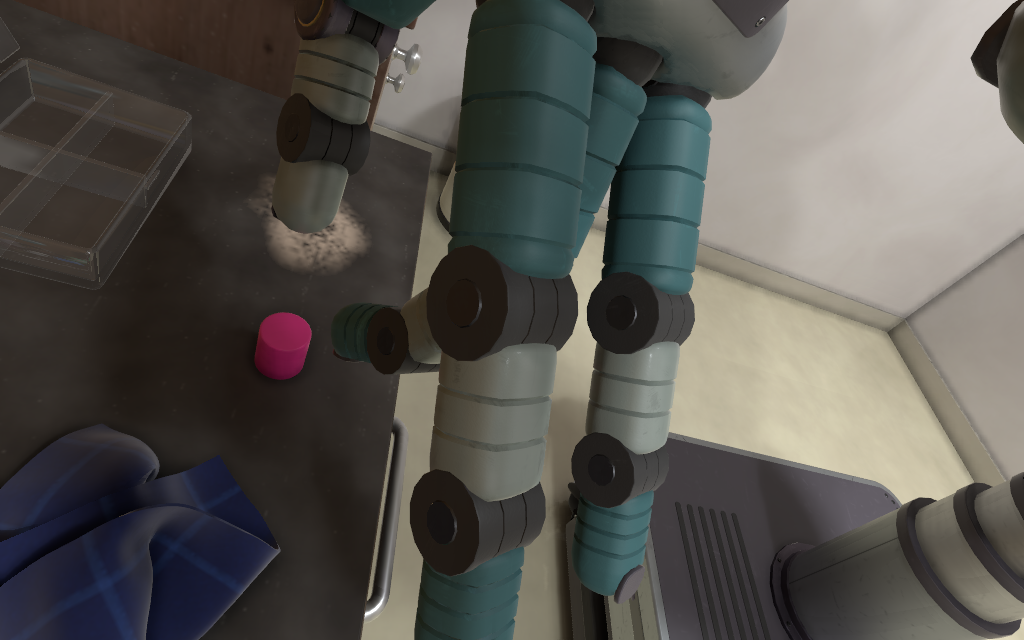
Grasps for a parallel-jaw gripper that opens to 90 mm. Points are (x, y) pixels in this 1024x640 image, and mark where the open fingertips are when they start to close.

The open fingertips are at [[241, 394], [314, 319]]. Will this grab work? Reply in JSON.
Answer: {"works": true}

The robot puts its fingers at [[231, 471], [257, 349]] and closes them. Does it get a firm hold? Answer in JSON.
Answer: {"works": false, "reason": "finger_hits_object"}

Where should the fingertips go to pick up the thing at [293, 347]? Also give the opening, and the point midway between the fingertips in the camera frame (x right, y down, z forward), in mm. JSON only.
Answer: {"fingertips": [[231, 346], [325, 362]], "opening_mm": 46, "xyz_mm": [-121, 18, 301]}

